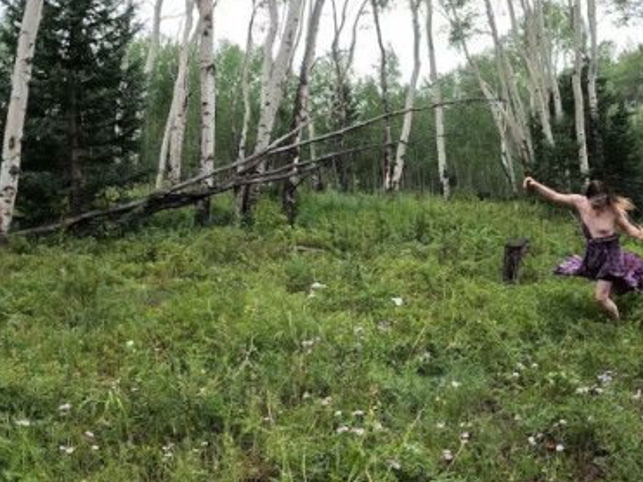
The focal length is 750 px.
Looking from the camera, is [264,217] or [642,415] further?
[264,217]

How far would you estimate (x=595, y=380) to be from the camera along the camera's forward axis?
522 centimetres

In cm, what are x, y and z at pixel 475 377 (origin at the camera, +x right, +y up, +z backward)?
(111, -98, -536)

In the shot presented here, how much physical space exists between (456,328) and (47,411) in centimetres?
322

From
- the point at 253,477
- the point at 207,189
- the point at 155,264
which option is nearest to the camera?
the point at 253,477

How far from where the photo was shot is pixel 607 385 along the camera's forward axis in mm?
4889

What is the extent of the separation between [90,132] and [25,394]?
807cm

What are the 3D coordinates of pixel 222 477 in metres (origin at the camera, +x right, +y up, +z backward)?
(-0.48, -1.17, -3.92)

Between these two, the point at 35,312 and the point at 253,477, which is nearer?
the point at 253,477

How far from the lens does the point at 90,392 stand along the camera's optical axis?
5160mm

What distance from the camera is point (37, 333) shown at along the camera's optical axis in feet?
22.0

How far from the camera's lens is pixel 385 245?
11.3 metres

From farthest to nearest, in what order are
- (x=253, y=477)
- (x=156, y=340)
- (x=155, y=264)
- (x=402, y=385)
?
1. (x=155, y=264)
2. (x=156, y=340)
3. (x=402, y=385)
4. (x=253, y=477)

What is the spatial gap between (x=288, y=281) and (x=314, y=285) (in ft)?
2.01

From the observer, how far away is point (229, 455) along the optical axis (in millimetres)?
4146

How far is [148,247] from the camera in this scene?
415 inches

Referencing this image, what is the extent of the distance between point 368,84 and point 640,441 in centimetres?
4309

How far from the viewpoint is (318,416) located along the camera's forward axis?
4.61m

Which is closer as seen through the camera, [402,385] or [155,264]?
[402,385]

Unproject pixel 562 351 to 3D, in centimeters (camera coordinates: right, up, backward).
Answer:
(193, -89, -584)

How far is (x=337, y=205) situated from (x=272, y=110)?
2.44 meters

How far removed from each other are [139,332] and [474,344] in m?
2.76

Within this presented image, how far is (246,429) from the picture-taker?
4402 millimetres
